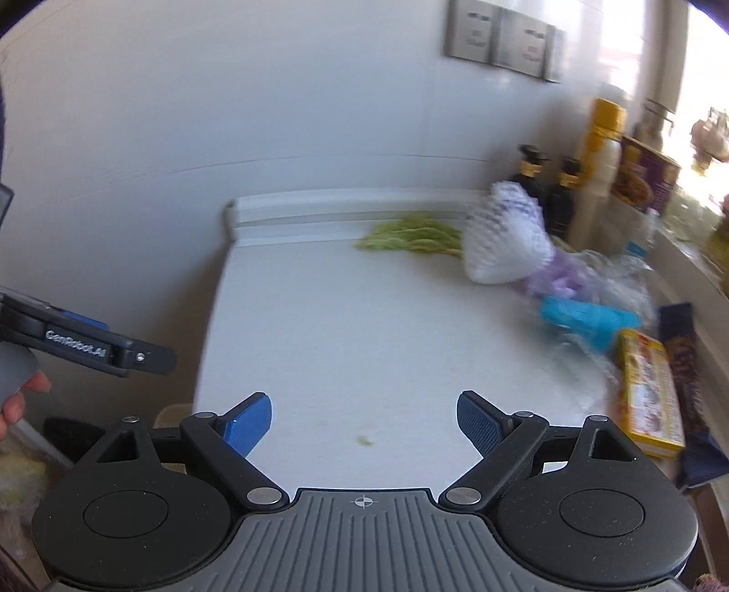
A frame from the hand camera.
(1) camera to point column 227, row 191 distance pls
Give it in inches. Number only.
Solution: 14.7
(2) farther from camera: the yellow box or point column 117, row 121?
Solution: point column 117, row 121
(3) Find the counter and give the pixel.
Solution: column 342, row 342
(4) Point to the yellow-capped bottle, then give the depth in inches.
Solution: column 602, row 150, 12.5 inches
